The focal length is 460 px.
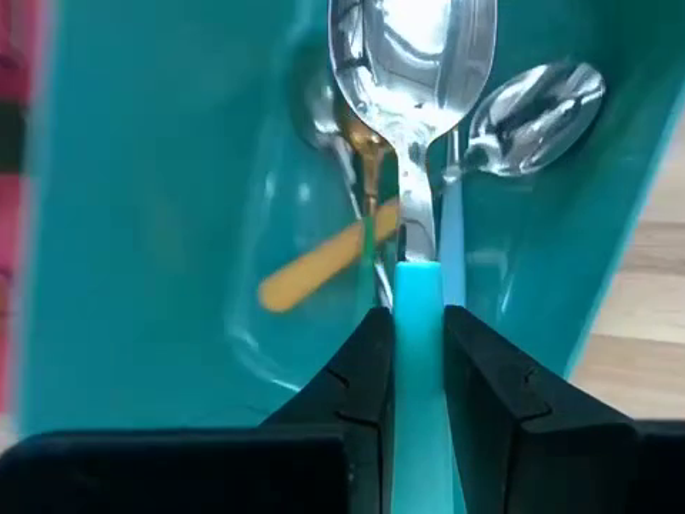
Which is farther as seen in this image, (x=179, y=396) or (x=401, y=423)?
(x=179, y=396)

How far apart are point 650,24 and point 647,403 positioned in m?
0.182

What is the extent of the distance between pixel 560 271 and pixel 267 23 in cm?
18.4

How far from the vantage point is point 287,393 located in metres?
0.261

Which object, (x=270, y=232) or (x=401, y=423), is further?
(x=270, y=232)

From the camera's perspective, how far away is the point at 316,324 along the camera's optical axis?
0.252m

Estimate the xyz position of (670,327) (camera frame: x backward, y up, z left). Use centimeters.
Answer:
(-21.6, -3.5, -16.2)

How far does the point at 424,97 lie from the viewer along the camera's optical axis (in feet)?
0.436

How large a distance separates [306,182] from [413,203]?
0.453 ft

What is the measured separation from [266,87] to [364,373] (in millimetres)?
196

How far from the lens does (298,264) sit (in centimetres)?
24.2

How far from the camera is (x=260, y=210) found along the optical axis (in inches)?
9.92

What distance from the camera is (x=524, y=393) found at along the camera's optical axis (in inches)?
2.53

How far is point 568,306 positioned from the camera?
0.703 ft

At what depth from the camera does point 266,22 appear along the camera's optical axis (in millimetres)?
225

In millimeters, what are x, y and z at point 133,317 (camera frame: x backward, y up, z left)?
(-208, -26, 89)

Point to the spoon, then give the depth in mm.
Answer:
[414,86], 133 mm

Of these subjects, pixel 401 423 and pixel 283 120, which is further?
pixel 283 120
